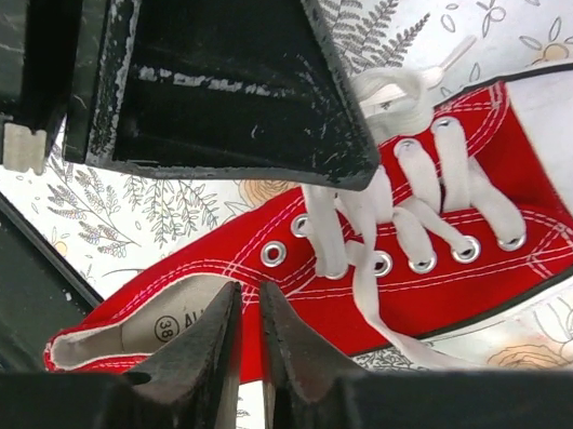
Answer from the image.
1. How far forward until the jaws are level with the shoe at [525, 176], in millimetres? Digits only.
40
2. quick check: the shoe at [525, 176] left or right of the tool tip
right
